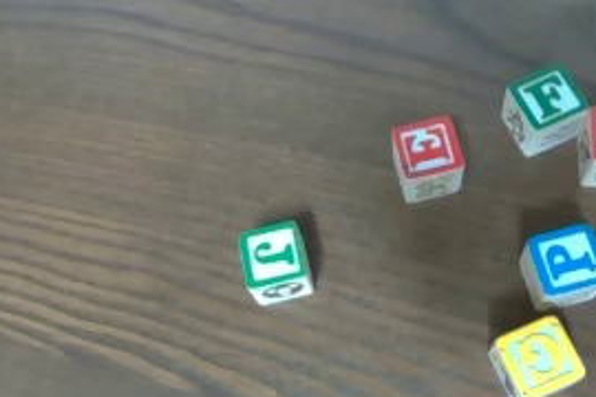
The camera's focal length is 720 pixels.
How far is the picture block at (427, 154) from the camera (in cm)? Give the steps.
True span ≈ 4.0 cm
Endpoints: (419, 123), (438, 198)
Span in the image = √((438 - 419)² + (198 - 123)²) = 77 px
Depth = focal length × true span / span in the image = 720 × 4.0 / 77 = 37.4 cm
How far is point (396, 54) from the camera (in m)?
0.413
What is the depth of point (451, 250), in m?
0.371
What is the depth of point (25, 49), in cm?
45.9
